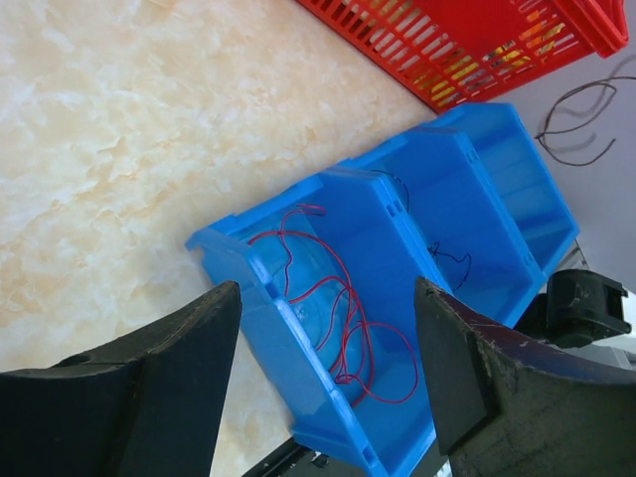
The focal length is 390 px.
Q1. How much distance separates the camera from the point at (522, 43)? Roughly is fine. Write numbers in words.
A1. eighteen inches

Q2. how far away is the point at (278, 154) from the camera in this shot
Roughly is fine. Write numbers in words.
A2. seventeen inches

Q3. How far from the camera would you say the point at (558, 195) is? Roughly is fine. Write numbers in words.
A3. twenty-one inches

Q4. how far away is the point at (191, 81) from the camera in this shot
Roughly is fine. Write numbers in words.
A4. sixteen inches

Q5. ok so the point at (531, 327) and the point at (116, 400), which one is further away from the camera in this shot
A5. the point at (531, 327)

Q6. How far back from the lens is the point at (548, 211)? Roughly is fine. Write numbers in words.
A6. twenty-one inches

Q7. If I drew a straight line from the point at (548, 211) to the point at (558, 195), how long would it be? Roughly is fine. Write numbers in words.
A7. one inch

